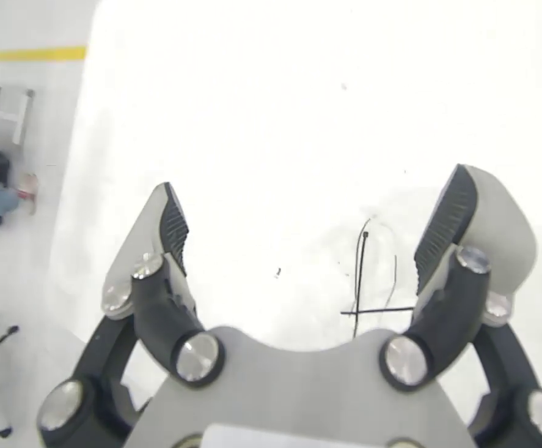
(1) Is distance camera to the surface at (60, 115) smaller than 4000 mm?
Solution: yep
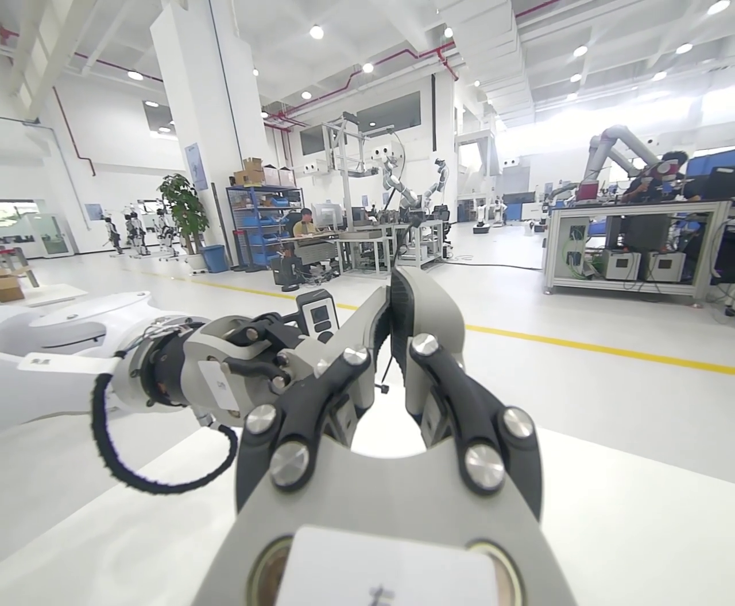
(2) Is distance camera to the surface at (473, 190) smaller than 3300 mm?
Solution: nope
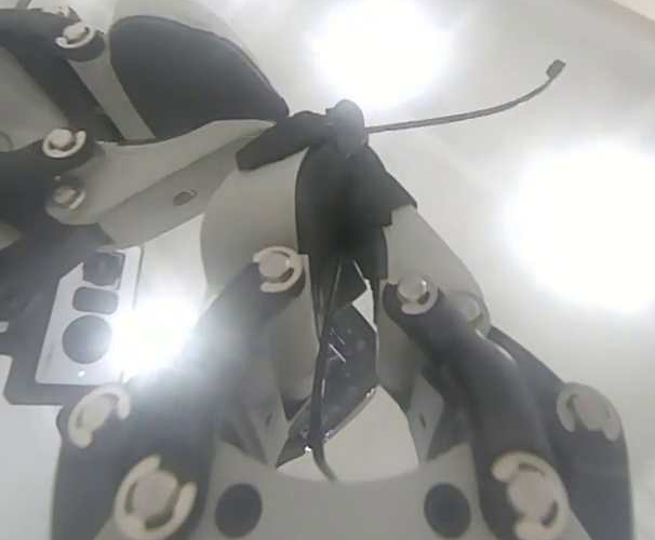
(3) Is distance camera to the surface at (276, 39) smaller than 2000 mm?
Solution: nope
